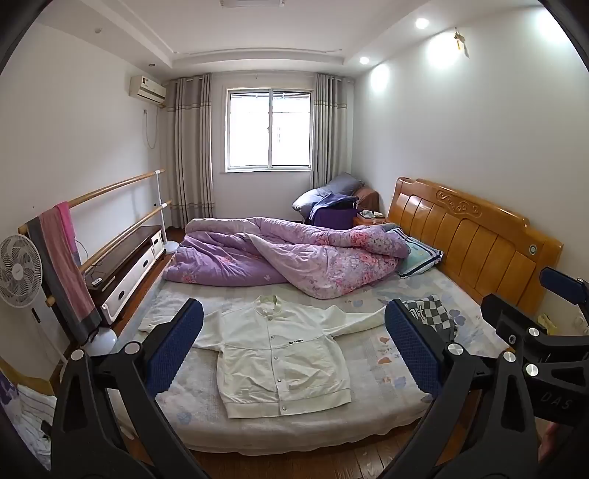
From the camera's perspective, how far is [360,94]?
111.62 inches

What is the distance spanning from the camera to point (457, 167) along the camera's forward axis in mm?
1350

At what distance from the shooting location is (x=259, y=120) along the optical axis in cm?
314.2

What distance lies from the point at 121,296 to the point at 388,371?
2.010 metres

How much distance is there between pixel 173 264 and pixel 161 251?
132.8cm

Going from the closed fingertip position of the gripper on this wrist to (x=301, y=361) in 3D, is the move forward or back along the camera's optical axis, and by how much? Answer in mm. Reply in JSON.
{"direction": "forward", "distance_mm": 664}

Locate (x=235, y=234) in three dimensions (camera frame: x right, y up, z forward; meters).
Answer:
(-0.452, 0.024, 1.665)

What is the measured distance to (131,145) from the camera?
208.9cm

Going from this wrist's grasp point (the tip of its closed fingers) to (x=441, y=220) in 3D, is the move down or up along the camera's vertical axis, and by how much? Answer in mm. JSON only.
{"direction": "up", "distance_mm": 162}

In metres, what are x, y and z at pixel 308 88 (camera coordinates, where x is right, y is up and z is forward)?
(0.208, 2.317, 2.968)

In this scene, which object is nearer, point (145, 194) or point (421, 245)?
point (421, 245)

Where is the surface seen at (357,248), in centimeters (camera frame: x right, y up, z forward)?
(40.2, -7.0, 141.8)

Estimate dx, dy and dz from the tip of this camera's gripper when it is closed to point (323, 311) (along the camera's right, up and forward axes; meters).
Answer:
(0.145, -0.346, 0.974)

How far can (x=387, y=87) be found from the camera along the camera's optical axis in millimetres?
2131

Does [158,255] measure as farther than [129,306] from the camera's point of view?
Yes

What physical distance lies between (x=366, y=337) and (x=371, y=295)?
13.58 inches

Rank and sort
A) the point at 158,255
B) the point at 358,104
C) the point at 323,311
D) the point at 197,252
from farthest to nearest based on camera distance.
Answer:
the point at 358,104 → the point at 158,255 → the point at 197,252 → the point at 323,311

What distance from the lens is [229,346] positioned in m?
0.834

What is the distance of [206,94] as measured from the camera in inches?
106.00

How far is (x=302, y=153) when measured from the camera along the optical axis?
3.421 m

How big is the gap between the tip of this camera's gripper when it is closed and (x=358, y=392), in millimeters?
790

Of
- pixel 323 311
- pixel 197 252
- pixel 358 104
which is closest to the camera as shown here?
pixel 323 311

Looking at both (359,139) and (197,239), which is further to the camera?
(359,139)

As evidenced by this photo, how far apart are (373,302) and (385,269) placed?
0.267 metres

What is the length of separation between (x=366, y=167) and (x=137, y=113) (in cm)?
324.3

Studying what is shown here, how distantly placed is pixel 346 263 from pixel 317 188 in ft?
7.596

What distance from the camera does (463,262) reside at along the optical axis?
3.915 feet
